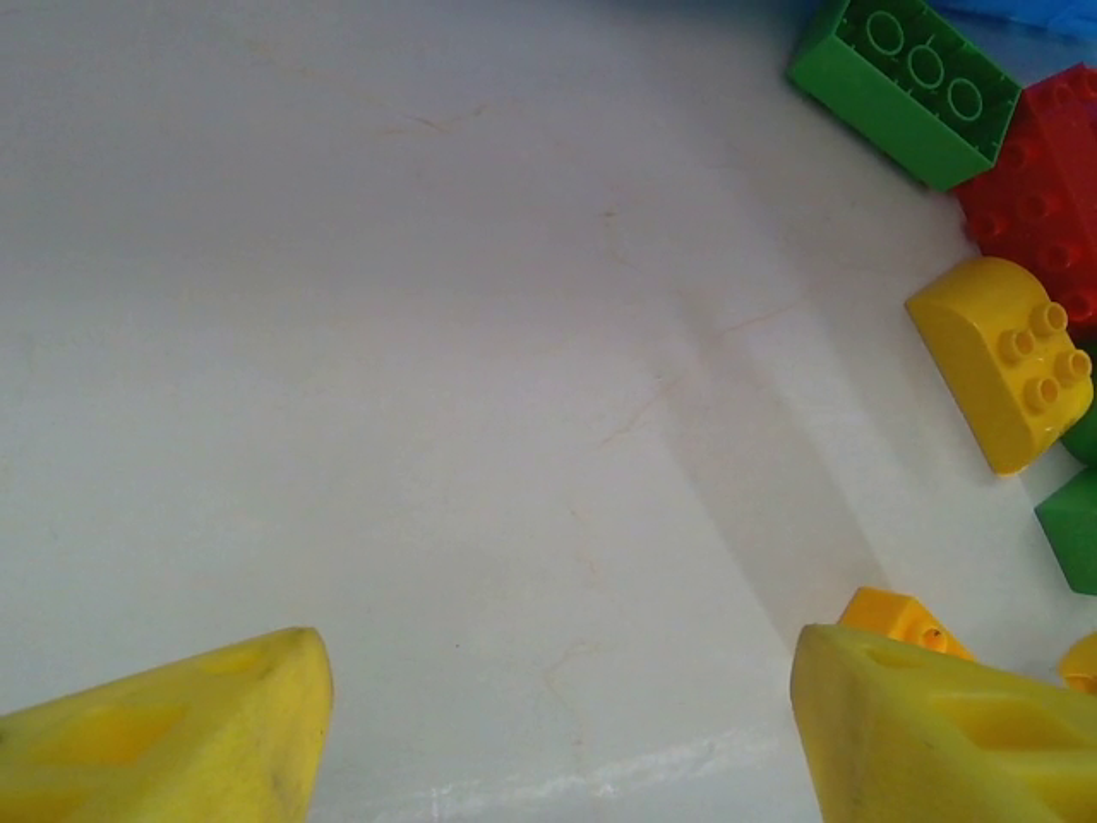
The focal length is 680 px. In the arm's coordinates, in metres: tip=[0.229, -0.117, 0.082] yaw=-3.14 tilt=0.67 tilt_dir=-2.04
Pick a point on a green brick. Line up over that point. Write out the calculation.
Green brick: at (885, 64)
Spot straight below the gripper: (462, 599)
Offset right in the picture ≈ 0.116 m
Offset up in the picture ≈ 0.145 m
Picture right, in the arm's axes = (cos(yaw), sin(yaw)) = (cos(-3.14), sin(-3.14)) = (-1.000, -0.002)
Picture up, in the arm's axes = (-sin(yaw), cos(yaw)) = (0.002, -1.000)
Move = offset right · picture right + offset up · picture up = 0.116 · (-1.000, -0.002) + 0.145 · (0.002, -1.000) = (-0.116, -0.145) m
New position = tip + move = (0.229, -0.117) + (-0.116, -0.145) = (0.113, -0.262) m
Length of the move = √((-0.116)² + (-0.145)²) = 0.186 m
Lined up before moving (within 0.02 m)? 0.186 ≥ 0.02, so no
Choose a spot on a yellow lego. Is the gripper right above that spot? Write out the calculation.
Yellow lego: at (988, 321)
Spot straight below the gripper: (462, 599)
Offset right in the picture ≈ 0.148 m
Offset up in the picture ≈ 0.072 m
Picture right, in the arm's axes = (cos(yaw), sin(yaw)) = (cos(-3.14), sin(-3.14)) = (-1.000, -0.002)
Picture up, in the arm's axes = (-sin(yaw), cos(yaw)) = (0.002, -1.000)
Move = offset right · picture right + offset up · picture up = 0.148 · (-1.000, -0.002) + 0.072 · (0.002, -1.000) = (-0.148, -0.072) m
New position = tip + move = (0.229, -0.117) + (-0.148, -0.072) = (0.081, -0.189) m
Length of the move = √((-0.148)² + (-0.072)²) = 0.165 m
Lined up (within 0.02 m)? 0.165 ≥ 0.02, so no
